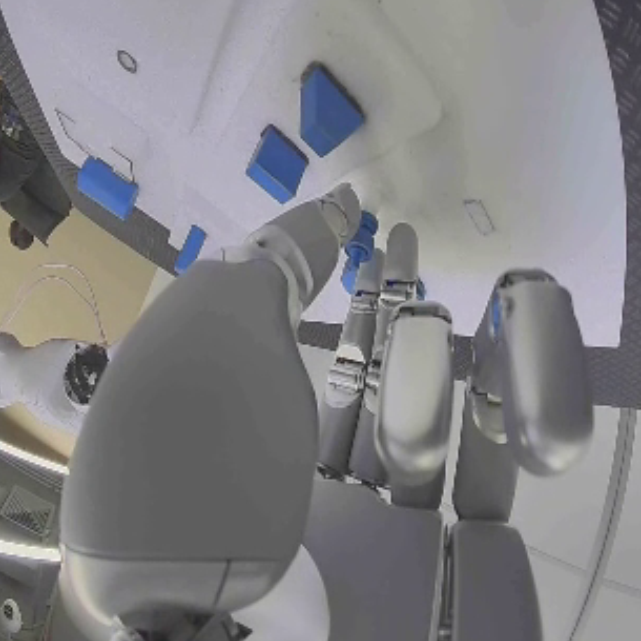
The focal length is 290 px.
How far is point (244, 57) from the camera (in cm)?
8.9
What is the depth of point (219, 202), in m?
0.199
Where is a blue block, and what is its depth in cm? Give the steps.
Position in the image: (278, 164)
Edge pixels: (257, 148), (297, 182)
Size in pixels = √((297 − 257)² + (182 − 148)²) = 52 px
Actual size ≈ 2.0 cm
Distance from the camera = focal length × actual size ÷ size in pixels = 290 × 2.0 ÷ 52 = 11.2 cm
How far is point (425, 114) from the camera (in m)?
0.077
